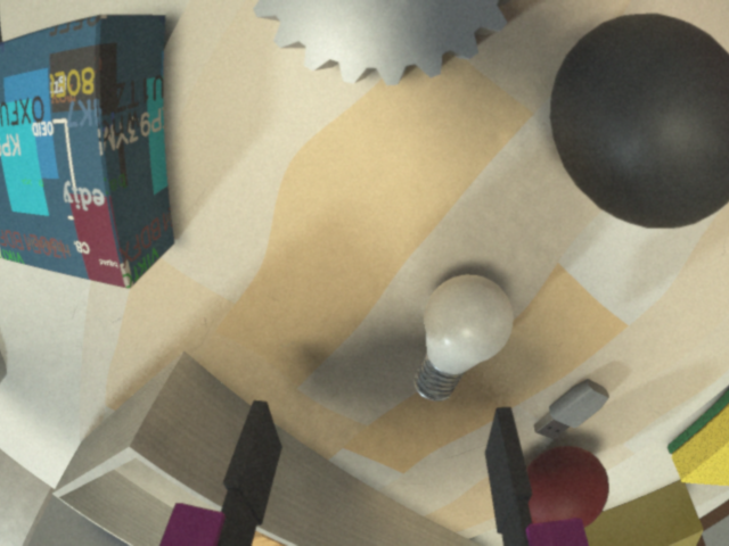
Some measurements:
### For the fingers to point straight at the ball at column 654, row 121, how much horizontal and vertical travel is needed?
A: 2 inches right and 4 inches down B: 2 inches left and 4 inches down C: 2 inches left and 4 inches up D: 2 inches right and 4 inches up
D: 2 inches right and 4 inches up

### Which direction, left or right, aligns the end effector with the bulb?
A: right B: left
A: right

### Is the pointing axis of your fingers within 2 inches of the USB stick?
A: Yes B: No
B: No

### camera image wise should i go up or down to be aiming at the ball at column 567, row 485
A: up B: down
B: down

